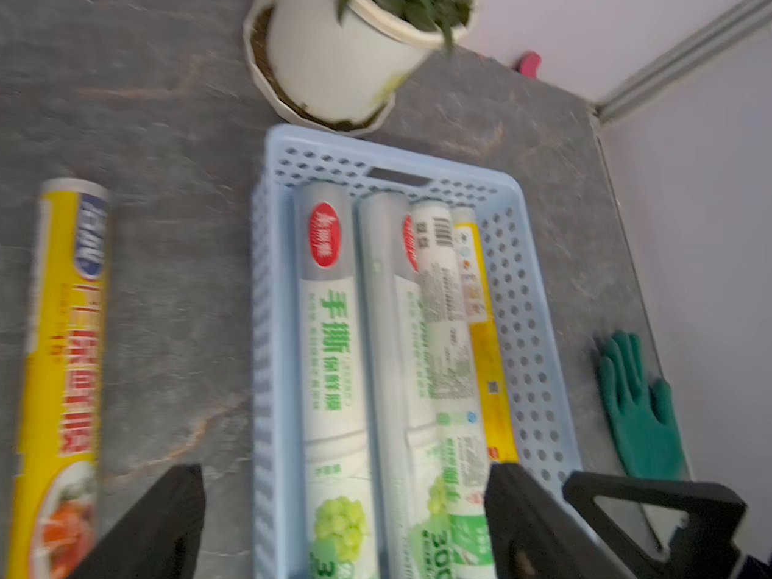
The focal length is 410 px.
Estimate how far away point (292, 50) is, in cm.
36.6
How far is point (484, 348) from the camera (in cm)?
37.6
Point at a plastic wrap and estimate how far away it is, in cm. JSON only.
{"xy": [333, 367], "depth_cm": 30.1}
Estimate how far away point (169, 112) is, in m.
0.354
